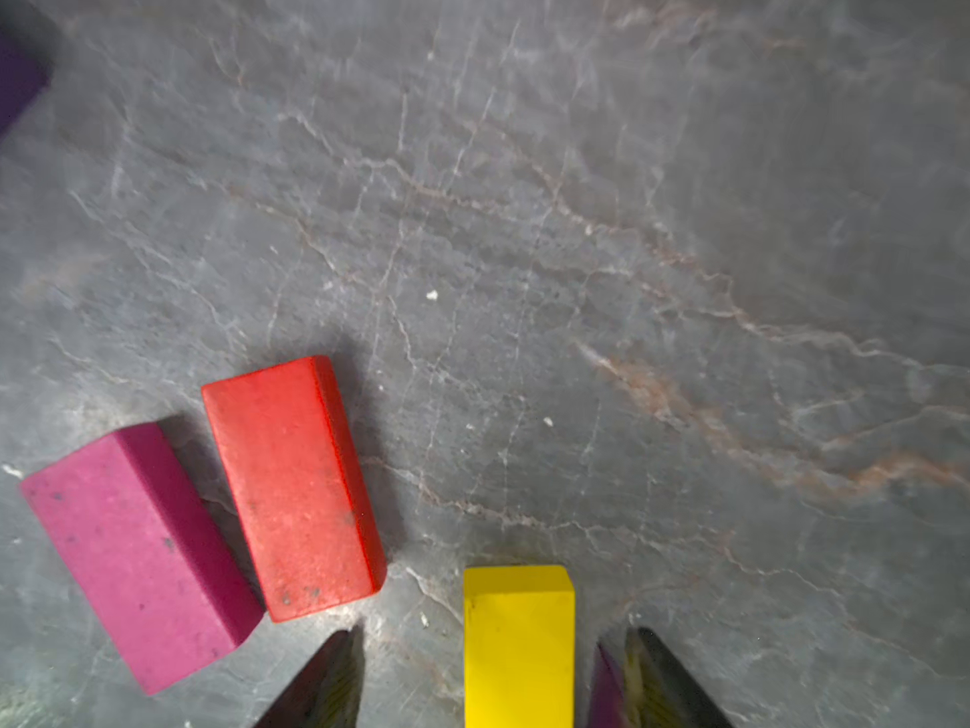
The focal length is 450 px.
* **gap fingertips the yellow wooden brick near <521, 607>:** 25 millimetres
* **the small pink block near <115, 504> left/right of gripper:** left
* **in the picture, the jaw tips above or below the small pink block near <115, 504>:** below
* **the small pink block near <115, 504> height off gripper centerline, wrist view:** up by 14 millimetres
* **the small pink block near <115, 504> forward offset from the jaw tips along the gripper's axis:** 26 millimetres
